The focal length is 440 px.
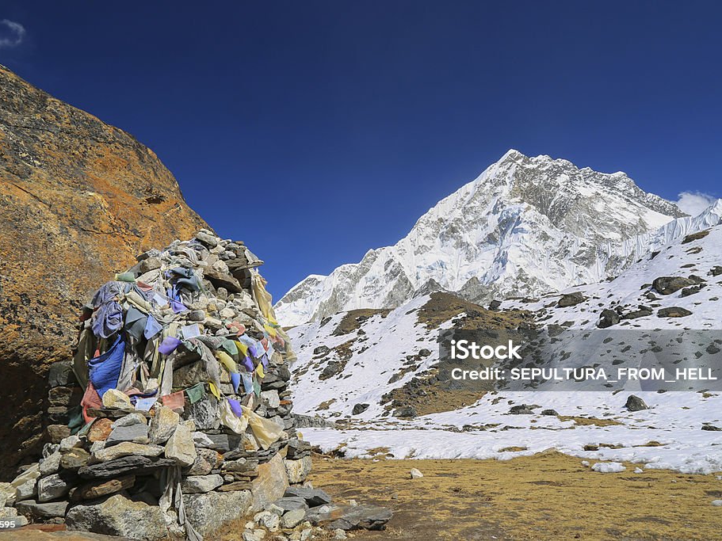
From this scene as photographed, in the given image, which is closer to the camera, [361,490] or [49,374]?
[49,374]

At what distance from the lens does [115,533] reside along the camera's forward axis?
5966 millimetres

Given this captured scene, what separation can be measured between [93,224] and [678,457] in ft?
58.3

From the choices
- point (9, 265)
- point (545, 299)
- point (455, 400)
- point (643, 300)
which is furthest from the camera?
point (545, 299)

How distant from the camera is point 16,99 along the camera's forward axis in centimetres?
1035

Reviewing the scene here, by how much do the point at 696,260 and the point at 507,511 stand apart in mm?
55120

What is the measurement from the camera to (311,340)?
69225 millimetres

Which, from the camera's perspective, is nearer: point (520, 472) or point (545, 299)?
point (520, 472)

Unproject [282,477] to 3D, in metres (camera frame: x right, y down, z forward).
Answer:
(-1.62, 4.27, 9.02)

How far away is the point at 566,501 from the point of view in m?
9.74

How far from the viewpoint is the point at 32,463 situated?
302 inches

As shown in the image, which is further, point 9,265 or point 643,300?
point 643,300

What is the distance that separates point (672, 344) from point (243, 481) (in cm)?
3819

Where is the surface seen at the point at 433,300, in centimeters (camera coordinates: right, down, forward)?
(1075, 447, 6453)

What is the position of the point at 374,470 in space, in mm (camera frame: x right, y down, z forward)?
(455, 6792, 14796)

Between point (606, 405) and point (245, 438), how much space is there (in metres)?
29.2

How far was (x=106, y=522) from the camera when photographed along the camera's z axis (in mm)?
5958

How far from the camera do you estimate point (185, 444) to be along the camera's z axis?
680cm

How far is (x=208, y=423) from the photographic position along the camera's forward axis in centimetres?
762

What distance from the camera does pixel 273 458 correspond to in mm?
8900

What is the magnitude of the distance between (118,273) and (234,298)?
2716 millimetres

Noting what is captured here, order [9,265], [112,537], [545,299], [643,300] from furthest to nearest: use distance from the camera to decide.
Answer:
[545,299]
[643,300]
[9,265]
[112,537]

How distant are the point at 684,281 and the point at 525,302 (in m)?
19.0
